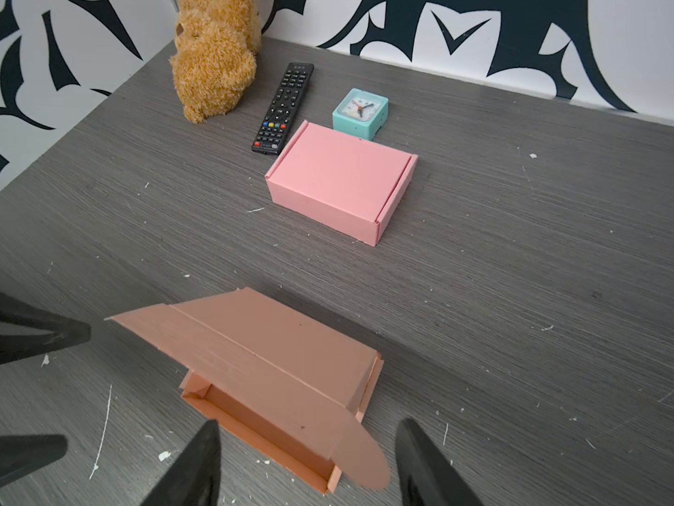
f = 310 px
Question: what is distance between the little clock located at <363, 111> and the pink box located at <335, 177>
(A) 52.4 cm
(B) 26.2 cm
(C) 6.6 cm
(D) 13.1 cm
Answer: D

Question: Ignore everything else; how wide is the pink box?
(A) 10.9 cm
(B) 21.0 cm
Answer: A

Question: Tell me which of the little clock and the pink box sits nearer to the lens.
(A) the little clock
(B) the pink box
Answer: B

